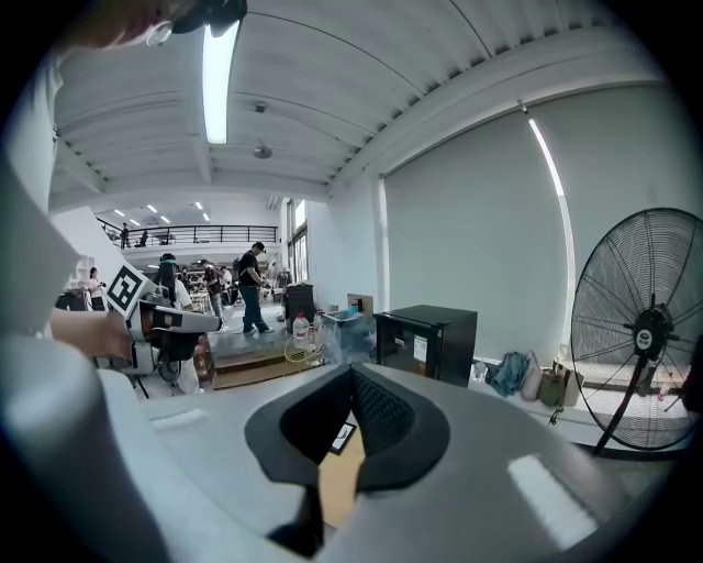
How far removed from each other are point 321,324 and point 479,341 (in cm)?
176.4

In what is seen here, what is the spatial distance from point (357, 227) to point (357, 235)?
12.4 centimetres

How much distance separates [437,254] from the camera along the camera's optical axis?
58.98 inches

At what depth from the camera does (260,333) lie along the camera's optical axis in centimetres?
284.6

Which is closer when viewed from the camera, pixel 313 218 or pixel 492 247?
pixel 492 247

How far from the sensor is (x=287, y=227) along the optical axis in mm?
5529

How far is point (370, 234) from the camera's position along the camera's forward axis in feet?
6.622

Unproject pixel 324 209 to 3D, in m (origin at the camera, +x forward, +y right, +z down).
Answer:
(3.010, -0.518, -1.417)

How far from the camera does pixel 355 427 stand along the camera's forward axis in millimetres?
733

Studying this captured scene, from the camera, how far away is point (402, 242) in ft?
6.038

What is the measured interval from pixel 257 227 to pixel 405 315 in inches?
254.19

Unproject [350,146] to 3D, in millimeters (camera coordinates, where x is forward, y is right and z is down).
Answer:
(1788, -7, -1762)

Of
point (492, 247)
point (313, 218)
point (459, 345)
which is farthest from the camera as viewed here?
point (313, 218)

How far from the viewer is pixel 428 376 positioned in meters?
0.598

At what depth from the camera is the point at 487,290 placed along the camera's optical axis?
114.2cm

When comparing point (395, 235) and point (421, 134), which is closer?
point (421, 134)

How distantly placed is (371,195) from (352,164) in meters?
0.632
